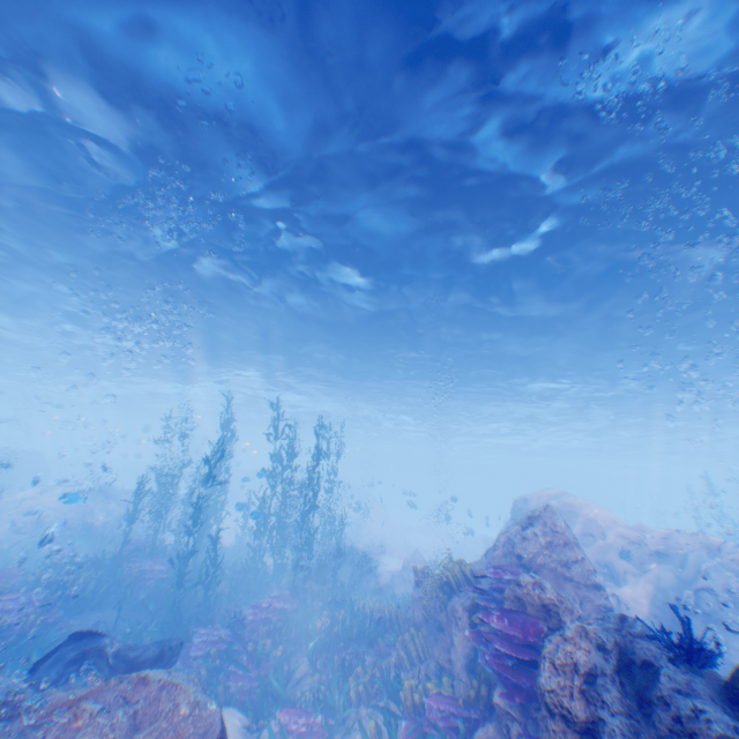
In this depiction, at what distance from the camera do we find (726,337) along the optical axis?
55.3ft

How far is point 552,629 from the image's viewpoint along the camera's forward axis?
5.98 meters

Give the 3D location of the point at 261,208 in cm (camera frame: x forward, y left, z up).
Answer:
(1149, 336, 501)

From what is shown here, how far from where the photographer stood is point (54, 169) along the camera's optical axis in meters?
10.7

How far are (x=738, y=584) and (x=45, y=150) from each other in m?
23.9

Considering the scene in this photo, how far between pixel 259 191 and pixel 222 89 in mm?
2874

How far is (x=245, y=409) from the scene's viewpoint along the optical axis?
4350cm

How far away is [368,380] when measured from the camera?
2805 centimetres

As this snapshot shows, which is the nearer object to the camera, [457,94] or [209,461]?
[457,94]

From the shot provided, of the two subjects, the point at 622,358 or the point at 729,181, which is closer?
the point at 729,181

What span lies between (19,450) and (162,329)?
2297 centimetres

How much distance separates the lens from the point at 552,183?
31.8ft

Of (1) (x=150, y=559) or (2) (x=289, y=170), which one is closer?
(2) (x=289, y=170)

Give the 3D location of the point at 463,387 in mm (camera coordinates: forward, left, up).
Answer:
(27656, -7044, -1340)

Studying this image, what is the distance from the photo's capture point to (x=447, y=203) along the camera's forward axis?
10.7m

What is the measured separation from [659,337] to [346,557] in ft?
66.0

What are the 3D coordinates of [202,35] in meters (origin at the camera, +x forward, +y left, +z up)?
(7.14, 3.22, 6.46)

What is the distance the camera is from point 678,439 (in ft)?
127

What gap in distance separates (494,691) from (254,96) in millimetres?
11982

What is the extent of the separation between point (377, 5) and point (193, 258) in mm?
10782

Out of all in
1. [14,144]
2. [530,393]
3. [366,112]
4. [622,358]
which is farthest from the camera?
[530,393]

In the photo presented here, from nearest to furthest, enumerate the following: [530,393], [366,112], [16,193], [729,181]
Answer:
[366,112]
[729,181]
[16,193]
[530,393]

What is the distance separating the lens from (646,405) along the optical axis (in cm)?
2816
